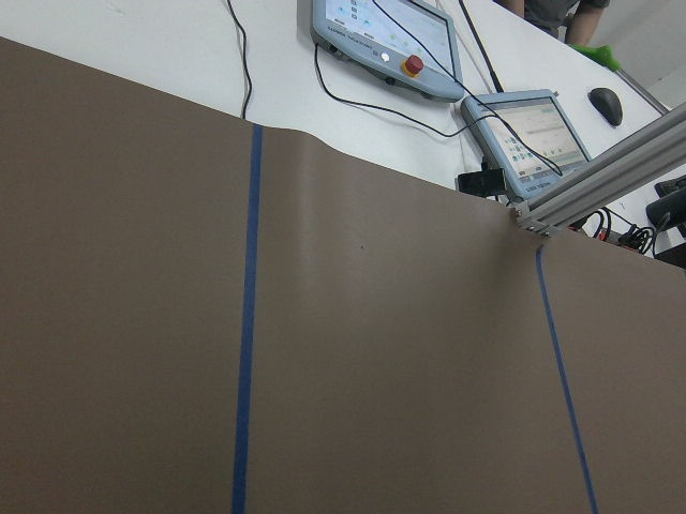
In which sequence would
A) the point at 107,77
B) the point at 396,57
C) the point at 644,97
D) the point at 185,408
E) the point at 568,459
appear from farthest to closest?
the point at 644,97, the point at 396,57, the point at 568,459, the point at 107,77, the point at 185,408

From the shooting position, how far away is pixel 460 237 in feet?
1.98

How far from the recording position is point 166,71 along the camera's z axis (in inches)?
24.12

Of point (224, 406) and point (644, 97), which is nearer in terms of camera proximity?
point (224, 406)

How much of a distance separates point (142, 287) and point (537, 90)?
0.92 m

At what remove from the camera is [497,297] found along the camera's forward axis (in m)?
0.59

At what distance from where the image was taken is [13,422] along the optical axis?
31.3 centimetres

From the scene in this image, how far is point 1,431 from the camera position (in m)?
0.31

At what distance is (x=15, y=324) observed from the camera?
1.101 feet

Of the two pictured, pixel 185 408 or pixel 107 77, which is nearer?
pixel 185 408

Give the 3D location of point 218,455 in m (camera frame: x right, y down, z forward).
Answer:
(-0.092, 0.144, 0.367)

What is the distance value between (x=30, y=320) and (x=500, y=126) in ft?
2.63

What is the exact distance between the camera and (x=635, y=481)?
0.59 m

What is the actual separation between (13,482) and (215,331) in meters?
0.16

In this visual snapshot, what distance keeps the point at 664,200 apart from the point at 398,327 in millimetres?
917

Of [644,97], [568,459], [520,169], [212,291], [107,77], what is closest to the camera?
[212,291]

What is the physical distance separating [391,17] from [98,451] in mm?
803

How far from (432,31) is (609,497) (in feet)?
2.58

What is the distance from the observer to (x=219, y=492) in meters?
0.36

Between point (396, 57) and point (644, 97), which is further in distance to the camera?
point (644, 97)

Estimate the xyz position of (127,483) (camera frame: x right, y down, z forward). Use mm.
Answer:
(-144, 149, 332)

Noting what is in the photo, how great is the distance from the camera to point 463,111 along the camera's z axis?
2.925ft

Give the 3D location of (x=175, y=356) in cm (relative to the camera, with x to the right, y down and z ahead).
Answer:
(-12.8, 7.3, 38.0)
